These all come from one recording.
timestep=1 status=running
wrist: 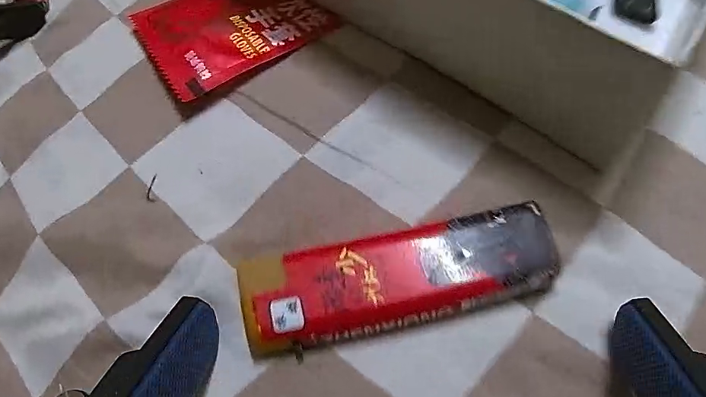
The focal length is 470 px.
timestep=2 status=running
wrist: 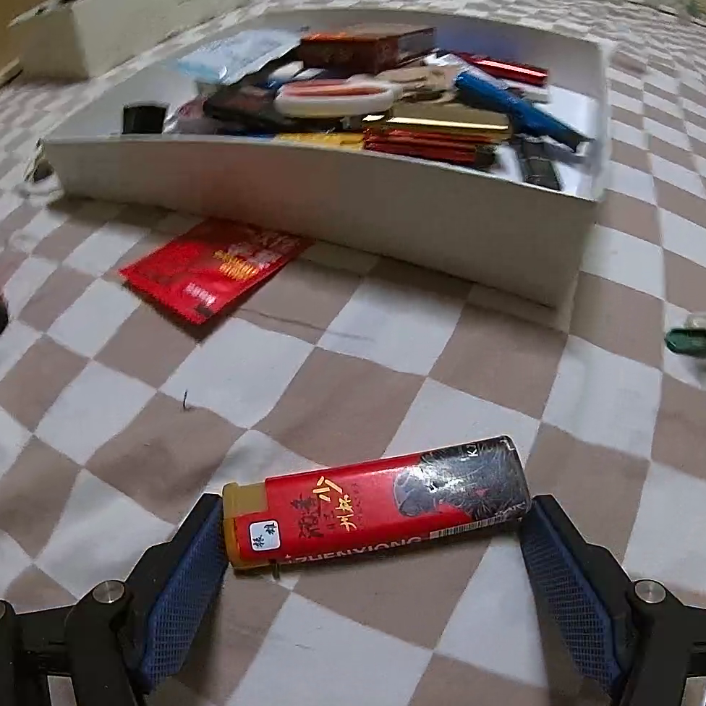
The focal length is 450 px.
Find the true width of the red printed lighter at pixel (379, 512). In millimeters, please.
22 millimeters
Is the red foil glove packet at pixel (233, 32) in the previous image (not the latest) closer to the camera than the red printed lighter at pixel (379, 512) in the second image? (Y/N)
N
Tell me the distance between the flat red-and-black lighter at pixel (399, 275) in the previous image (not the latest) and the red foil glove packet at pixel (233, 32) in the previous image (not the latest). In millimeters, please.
105 millimeters
